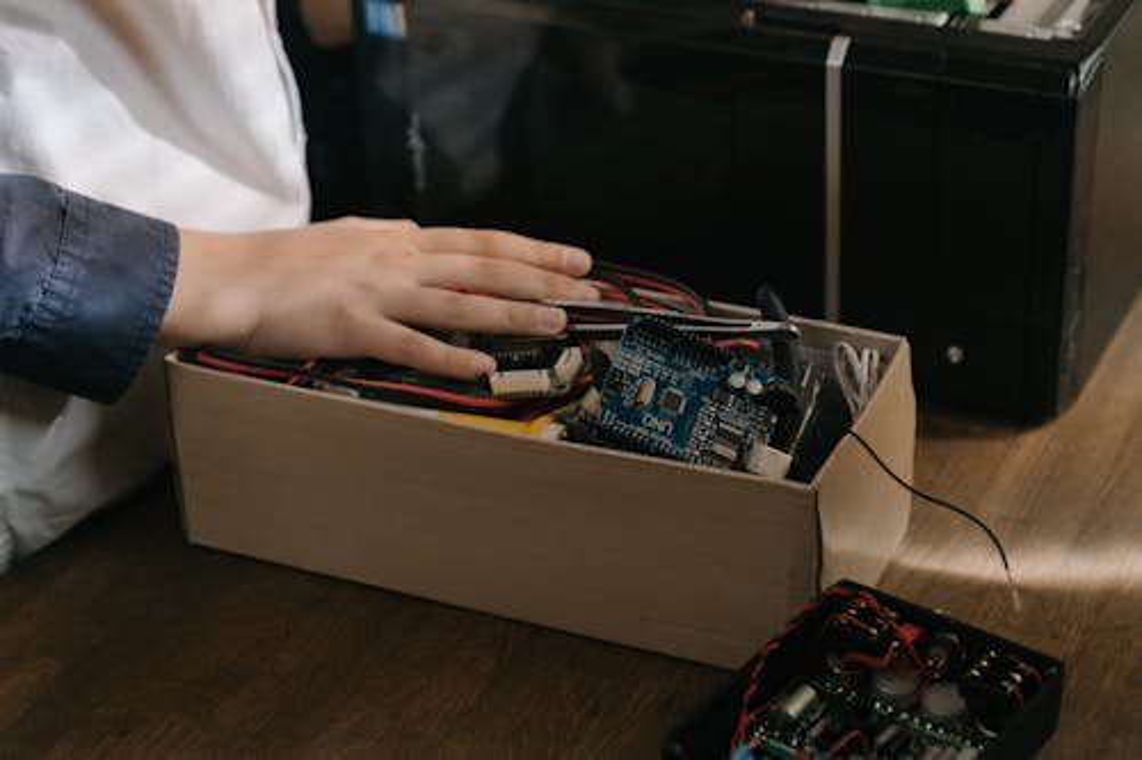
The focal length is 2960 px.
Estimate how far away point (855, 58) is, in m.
1.248
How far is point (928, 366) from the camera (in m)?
1.291
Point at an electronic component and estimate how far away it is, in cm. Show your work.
Pixel: (686, 400)
Opposite edges: (608, 373), (773, 427)
Size in the image = sqrt((773 - 608)^2 + (427 - 373)^2) = 174 px
Actual size ≈ 6.6 cm
Distance = focal length * actual size / size in the image = 2960 * 6.6 / 174 = 112.3 cm
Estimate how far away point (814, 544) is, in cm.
109.7
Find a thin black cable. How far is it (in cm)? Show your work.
Pixel: (939, 503)
Opposite edges: (846, 432), (1012, 578)
Size in the image = sqrt((1012 - 846)^2 + (578 - 432)^2) = 221 px
Actual size ≈ 9.0 cm
Distance = focal length * actual size / size in the image = 2960 * 9.0 / 221 = 120.5 cm
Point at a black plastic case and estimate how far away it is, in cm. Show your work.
Pixel: (814, 660)
Opposite edges: (672, 733), (1060, 678)
Size in the image = sqrt((1060 - 672)^2 + (733 - 678)^2) = 392 px
Actual size ≈ 14.3 cm
Distance = focal length * actual size / size in the image = 2960 * 14.3 / 392 = 108.0 cm
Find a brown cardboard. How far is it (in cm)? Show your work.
Pixel: (537, 512)
Opposite edges: (181, 478), (894, 546)
Size in the image = sqrt((894 - 181)^2 + (546 - 478)^2) = 716 px
Actual size ≈ 27.9 cm
Distance = focal length * actual size / size in the image = 2960 * 27.9 / 716 = 115.3 cm
